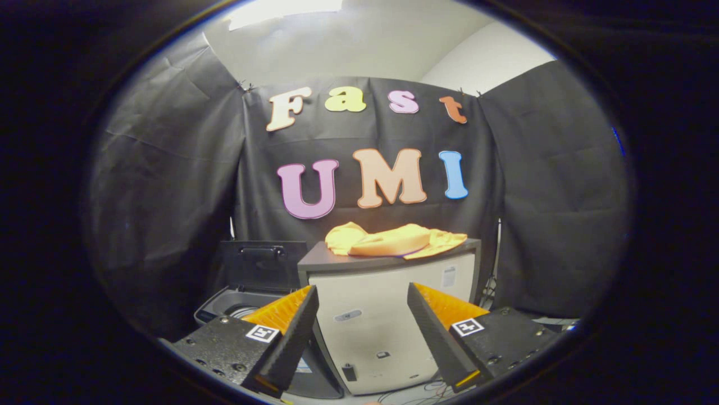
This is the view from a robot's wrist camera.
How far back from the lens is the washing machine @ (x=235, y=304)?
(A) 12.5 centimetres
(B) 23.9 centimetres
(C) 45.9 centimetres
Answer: C
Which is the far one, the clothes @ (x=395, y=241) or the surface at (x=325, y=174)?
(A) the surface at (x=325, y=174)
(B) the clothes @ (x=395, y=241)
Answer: A
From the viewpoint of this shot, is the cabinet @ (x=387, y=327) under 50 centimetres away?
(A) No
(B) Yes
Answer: B
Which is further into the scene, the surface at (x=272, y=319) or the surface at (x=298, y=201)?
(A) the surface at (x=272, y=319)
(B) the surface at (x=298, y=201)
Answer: B
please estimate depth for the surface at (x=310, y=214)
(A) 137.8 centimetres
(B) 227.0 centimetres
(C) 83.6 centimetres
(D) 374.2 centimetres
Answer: C
